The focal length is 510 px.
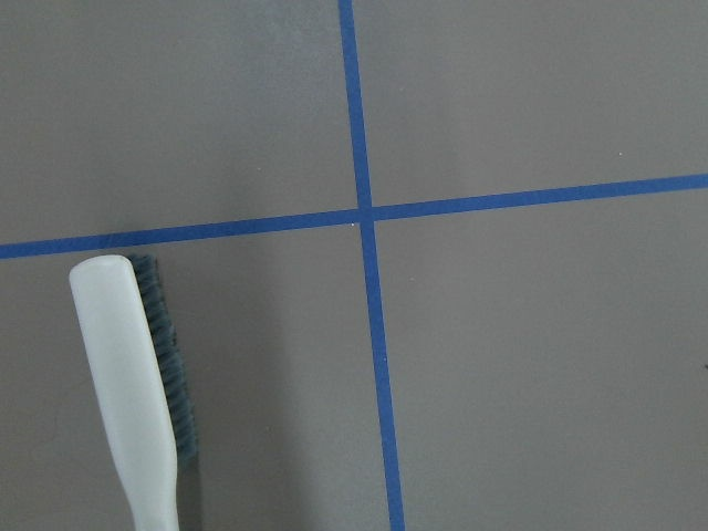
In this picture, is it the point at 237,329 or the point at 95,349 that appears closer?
the point at 95,349

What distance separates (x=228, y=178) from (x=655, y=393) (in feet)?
1.097

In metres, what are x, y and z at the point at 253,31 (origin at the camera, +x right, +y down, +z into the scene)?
(-0.071, -0.162, 0.357)

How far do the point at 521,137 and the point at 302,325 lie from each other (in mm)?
202

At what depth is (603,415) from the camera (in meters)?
0.357

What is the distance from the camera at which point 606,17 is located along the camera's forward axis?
0.362m

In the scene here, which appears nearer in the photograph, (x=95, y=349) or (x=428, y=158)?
(x=95, y=349)

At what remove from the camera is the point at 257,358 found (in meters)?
0.354

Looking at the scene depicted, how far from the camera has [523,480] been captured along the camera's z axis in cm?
35.5

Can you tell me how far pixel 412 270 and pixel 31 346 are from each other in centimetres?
26.8

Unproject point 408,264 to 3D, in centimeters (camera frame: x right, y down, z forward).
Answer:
(3.7, 0.1, 35.7)

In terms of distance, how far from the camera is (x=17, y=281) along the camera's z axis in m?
0.352

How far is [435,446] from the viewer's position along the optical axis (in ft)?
1.163

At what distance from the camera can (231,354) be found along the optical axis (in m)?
0.354

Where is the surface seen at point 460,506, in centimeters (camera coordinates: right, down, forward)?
(7.3, 16.8, 35.4)

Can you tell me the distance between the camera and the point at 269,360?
13.94 inches

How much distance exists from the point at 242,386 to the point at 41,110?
0.237m

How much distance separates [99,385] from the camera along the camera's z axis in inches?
11.83

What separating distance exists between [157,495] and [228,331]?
0.108 m

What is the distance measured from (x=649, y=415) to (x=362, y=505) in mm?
210
